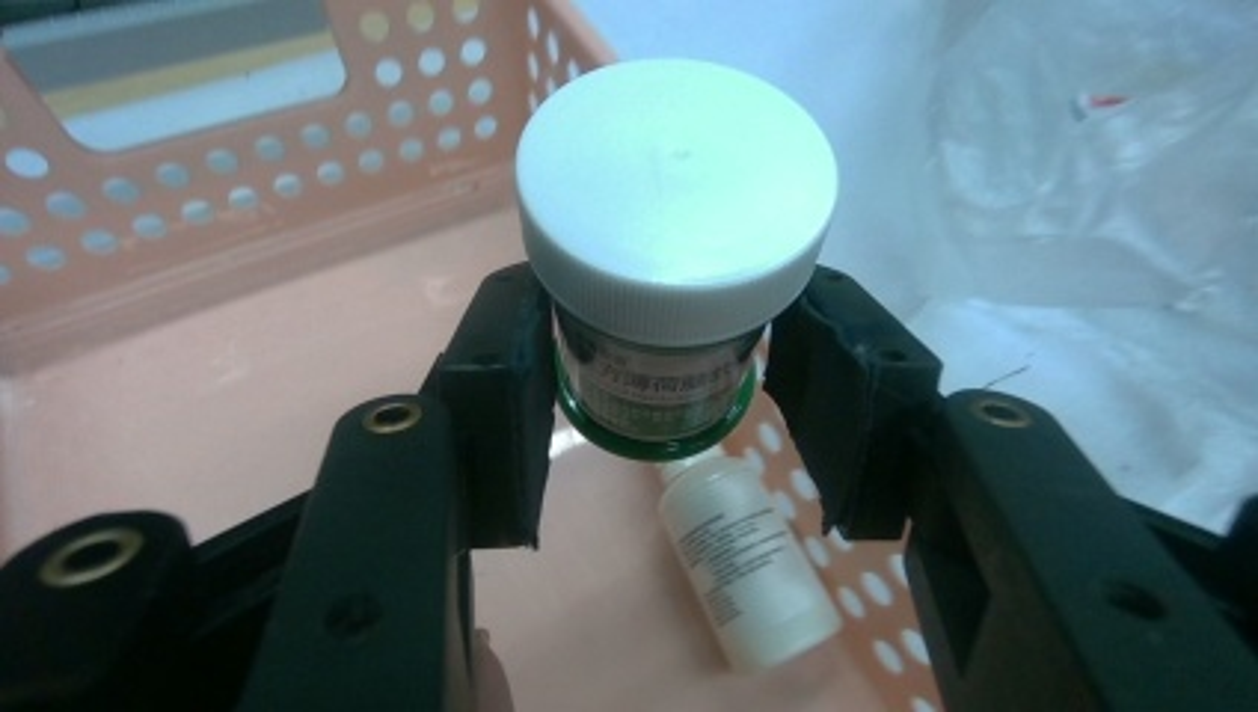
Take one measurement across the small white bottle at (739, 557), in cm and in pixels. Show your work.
True size ≈ 3.1 cm
Edges: (690, 582), (793, 531)
Apparent size = sqrt((793 - 690)^2 + (582 - 531)^2) = 115 px
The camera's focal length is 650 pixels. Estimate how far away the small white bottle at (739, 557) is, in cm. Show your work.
Distance from the camera = focal length * true size / apparent size = 650 * 3.1 / 115 = 17.5 cm
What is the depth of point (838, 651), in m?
0.178
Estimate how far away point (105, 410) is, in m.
0.201
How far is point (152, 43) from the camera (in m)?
0.179
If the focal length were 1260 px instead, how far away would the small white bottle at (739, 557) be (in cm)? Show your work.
Distance from the camera = focal length * true size / apparent size = 1260 * 3.1 / 115 = 34.0 cm
